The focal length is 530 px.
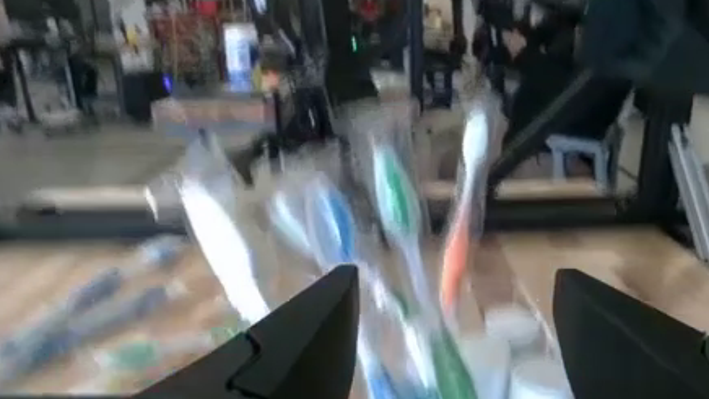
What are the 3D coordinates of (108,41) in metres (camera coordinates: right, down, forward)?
(-1.967, -1.270, 4.467)

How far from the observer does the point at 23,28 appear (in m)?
4.401

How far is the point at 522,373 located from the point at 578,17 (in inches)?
7.31

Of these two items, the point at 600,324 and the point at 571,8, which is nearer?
the point at 600,324

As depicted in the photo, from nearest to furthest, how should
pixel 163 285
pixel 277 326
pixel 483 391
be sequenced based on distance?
pixel 277 326, pixel 483 391, pixel 163 285

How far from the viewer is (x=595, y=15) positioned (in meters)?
0.245

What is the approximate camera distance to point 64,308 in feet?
1.462

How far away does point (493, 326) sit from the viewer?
0.212 meters

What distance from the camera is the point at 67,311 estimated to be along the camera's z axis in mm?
442

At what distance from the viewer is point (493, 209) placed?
579 millimetres

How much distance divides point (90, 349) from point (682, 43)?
410 mm

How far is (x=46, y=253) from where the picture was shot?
1.831 feet

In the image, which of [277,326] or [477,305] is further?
[477,305]

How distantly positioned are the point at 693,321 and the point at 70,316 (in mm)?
483

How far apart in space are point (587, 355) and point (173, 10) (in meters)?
4.730

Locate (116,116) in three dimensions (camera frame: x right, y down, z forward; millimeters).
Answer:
(-1970, -690, 4619)

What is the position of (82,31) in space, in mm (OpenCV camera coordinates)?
(-2156, -1336, 4445)

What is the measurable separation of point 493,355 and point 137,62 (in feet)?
15.741

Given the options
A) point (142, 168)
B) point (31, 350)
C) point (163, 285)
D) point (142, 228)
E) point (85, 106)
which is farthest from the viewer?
point (85, 106)

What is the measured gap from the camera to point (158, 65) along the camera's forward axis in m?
4.456

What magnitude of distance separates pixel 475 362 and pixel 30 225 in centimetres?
55.4

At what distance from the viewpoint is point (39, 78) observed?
4515mm
